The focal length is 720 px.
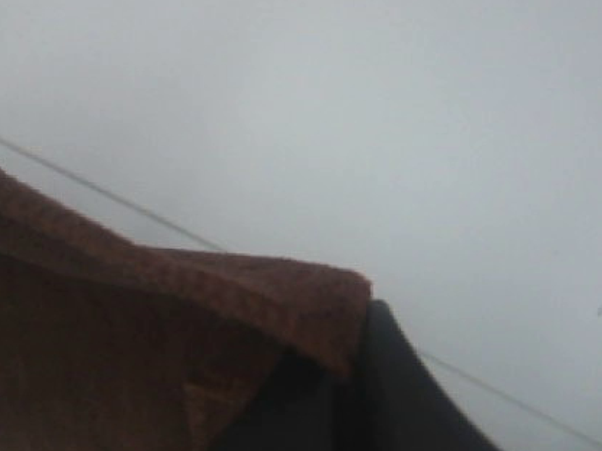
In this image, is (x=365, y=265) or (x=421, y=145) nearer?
(x=365, y=265)

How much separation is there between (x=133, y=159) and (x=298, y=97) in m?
0.141

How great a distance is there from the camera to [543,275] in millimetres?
534

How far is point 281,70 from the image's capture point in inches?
23.26

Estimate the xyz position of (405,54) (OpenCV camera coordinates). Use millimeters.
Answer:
(91, -149, 615)

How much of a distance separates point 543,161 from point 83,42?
0.384 m

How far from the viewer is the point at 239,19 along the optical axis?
2.007 feet

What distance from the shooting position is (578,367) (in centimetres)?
50.1

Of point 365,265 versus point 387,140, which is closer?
point 365,265

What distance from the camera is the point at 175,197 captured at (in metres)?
0.522

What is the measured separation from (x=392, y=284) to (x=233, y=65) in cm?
22.1

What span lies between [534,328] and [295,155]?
0.217 meters

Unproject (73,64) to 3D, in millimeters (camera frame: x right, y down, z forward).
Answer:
(-177, -126, 569)

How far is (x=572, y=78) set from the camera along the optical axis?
2.059ft

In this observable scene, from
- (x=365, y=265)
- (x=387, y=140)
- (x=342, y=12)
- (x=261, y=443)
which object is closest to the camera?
(x=261, y=443)

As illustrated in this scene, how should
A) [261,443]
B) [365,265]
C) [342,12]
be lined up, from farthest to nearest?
[342,12]
[365,265]
[261,443]

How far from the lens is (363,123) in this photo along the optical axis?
0.577 meters

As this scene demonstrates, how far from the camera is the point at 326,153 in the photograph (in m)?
0.560

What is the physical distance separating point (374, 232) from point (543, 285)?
0.428 feet

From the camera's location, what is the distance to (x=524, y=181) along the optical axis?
0.568 m

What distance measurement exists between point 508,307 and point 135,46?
1.165ft

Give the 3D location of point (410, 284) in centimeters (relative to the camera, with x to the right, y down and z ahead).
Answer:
(7.8, 4.2, 52.0)

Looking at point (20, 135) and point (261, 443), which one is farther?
point (20, 135)
